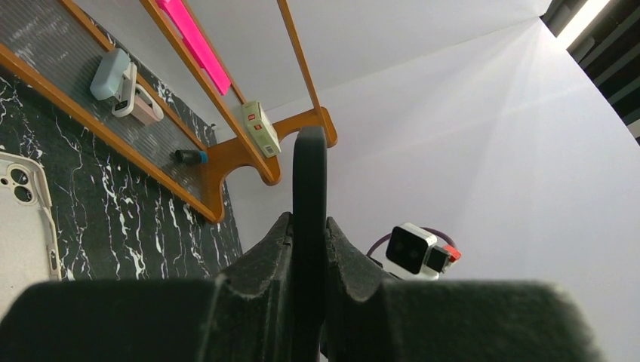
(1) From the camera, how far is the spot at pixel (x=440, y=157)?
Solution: 81.7 cm or so.
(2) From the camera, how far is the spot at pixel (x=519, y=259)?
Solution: 72.6 cm or so.
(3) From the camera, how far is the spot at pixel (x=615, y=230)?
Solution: 70.3 cm or so.
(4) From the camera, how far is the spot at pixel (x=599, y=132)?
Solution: 76.0 cm or so.
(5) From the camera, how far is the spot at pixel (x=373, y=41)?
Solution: 80.3 cm or so.
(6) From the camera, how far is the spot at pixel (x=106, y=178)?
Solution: 41.5 cm or so.
